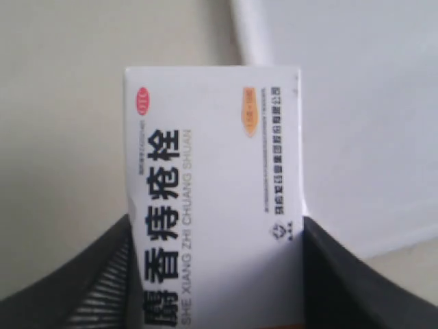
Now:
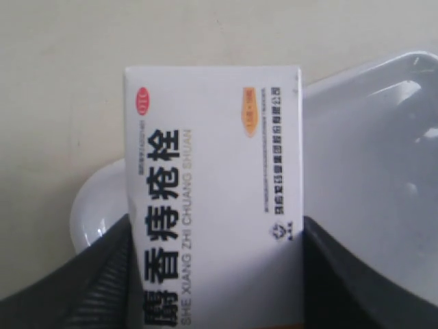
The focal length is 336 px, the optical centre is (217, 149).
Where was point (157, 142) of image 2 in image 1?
moved
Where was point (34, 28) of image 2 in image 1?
out of view
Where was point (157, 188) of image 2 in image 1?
moved
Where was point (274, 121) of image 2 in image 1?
moved
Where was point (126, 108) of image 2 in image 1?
moved
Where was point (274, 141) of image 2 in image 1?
moved
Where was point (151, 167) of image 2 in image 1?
moved
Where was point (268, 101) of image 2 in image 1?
moved
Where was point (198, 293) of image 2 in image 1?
on the gripper
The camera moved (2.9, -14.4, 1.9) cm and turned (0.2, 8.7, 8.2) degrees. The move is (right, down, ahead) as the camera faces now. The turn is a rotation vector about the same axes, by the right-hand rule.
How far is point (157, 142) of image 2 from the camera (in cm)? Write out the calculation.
In image 1: it moved, so can't triangulate
Estimated depth ≈ 9.5 cm
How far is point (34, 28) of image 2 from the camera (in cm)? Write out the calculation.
In image 1: out of view, so can't triangulate
Estimated depth ≈ 19.9 cm
